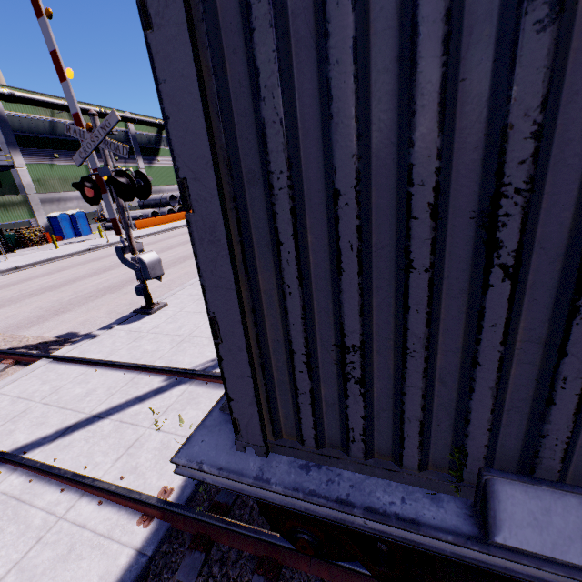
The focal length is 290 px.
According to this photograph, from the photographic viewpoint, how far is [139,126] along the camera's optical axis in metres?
43.3

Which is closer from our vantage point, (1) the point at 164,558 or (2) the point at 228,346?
(2) the point at 228,346

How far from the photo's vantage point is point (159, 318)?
8023 mm

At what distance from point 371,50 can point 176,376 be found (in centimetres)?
551

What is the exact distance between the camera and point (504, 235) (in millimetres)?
1039

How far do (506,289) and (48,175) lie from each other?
4349 cm

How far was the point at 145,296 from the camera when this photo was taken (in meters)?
8.51

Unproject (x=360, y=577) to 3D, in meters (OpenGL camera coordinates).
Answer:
(0.56, -2.31, -2.34)

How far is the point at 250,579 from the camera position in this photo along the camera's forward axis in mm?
2510

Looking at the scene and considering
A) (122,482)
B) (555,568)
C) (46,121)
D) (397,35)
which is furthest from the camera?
(46,121)

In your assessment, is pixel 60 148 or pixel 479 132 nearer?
pixel 479 132

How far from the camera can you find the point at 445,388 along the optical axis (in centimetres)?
136

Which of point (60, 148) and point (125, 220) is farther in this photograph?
point (60, 148)

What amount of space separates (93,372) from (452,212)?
6.83 m

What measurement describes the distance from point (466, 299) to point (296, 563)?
108 inches

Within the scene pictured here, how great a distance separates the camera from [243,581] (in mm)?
2504

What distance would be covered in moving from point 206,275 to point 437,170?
1.11m

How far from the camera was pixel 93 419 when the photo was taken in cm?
452

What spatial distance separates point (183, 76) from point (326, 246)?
0.90 meters

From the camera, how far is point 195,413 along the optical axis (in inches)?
174

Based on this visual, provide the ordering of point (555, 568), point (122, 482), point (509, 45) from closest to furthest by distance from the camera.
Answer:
point (509, 45) → point (555, 568) → point (122, 482)

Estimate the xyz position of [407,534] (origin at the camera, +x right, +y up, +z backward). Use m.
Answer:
(0.59, -1.22, -1.46)

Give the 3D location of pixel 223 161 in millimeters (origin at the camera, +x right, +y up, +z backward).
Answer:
(-300, 574, -1290)
